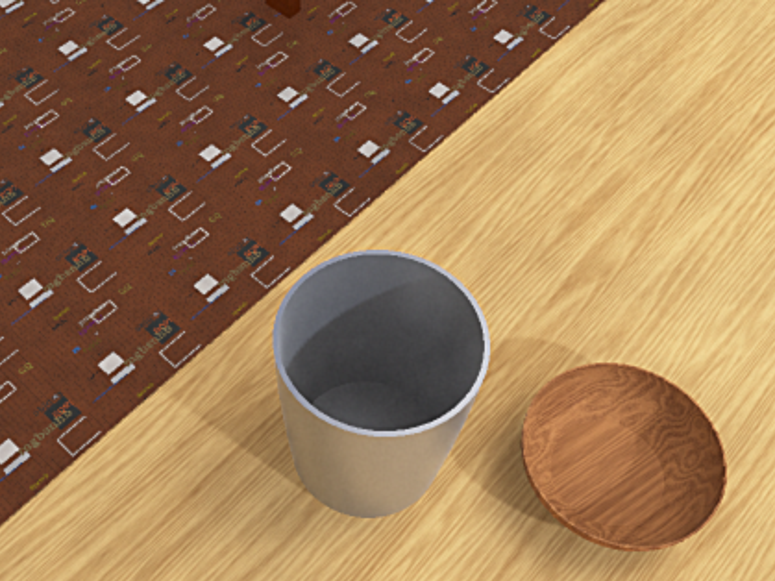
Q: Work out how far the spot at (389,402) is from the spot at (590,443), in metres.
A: Roughly 0.101 m
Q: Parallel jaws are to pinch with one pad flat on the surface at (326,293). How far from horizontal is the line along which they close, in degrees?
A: Roughly 2 deg
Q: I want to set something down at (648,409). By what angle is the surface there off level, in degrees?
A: Roughly 46 deg
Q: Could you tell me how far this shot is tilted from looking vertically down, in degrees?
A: Roughly 34 deg
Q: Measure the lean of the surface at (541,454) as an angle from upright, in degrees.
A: Roughly 51 deg
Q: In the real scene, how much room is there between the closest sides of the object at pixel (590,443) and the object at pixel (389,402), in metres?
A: Roughly 0.032 m
